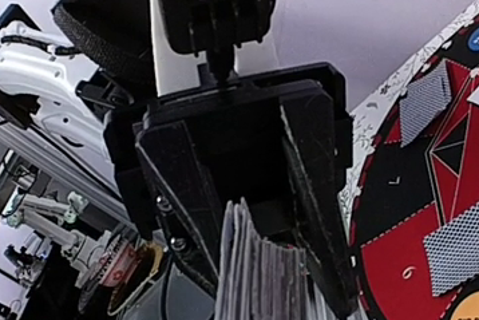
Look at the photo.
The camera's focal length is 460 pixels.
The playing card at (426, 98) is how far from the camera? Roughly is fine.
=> 48 cm
